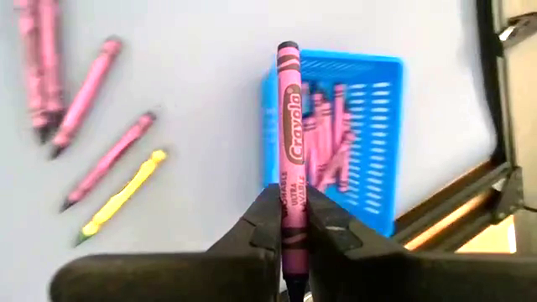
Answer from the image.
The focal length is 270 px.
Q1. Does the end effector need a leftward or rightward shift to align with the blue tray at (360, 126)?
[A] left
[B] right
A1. B

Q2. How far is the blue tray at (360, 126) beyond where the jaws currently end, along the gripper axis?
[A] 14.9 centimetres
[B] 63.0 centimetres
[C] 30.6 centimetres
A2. A

